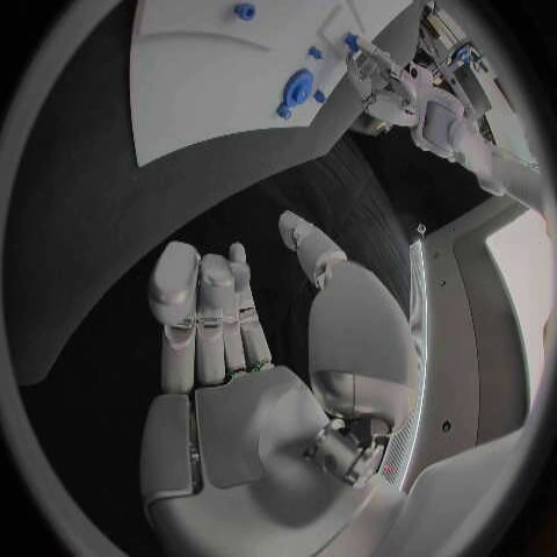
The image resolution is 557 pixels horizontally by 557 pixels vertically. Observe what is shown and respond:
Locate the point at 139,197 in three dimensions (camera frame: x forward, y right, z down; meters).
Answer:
(0.153, -0.178, -0.085)

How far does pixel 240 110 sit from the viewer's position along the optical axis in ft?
0.55

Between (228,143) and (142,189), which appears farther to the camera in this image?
(228,143)

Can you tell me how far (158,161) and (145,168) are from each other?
0.02m

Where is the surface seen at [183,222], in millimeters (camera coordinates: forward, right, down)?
(288, -187, -93)

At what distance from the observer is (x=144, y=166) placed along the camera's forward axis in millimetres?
128

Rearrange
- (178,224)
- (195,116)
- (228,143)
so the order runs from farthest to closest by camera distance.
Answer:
1. (178,224)
2. (228,143)
3. (195,116)

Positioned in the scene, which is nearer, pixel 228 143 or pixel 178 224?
pixel 228 143

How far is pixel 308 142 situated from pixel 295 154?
0.06 m

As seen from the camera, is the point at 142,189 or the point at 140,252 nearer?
the point at 142,189

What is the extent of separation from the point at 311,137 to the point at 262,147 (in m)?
0.23

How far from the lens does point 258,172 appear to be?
37.6 cm

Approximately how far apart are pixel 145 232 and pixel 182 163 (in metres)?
0.12

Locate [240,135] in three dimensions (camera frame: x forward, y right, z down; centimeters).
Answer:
(21.7, -5.4, -19.0)

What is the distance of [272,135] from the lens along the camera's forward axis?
27.7cm

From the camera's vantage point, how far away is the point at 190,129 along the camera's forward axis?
138mm

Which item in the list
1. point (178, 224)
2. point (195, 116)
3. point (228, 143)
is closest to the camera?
point (195, 116)

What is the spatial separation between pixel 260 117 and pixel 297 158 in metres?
0.33

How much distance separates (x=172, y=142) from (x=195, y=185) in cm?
10.3

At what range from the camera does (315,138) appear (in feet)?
1.45

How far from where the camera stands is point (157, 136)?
111 millimetres

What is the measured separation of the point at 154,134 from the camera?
0.349 ft

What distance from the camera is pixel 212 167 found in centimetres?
23.4
